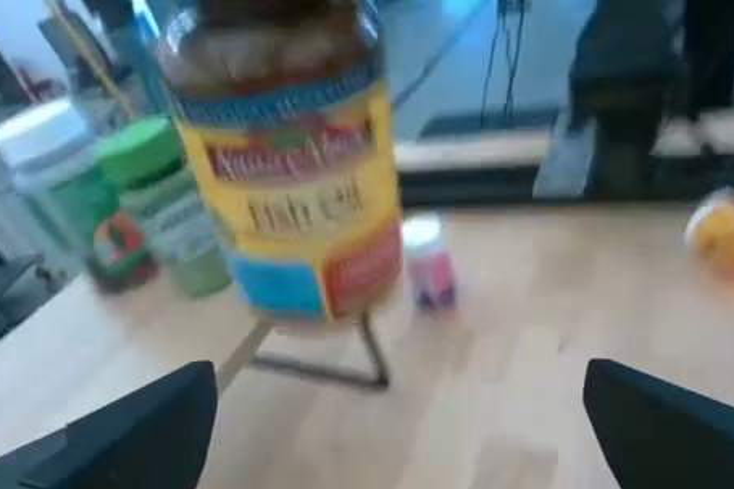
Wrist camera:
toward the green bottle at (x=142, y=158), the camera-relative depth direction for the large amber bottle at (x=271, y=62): farther
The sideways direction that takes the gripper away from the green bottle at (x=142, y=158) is right.
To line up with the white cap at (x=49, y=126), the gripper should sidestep left.
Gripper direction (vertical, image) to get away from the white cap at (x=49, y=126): down.
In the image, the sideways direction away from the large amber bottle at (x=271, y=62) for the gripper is right.
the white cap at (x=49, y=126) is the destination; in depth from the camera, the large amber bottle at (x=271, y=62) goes farther
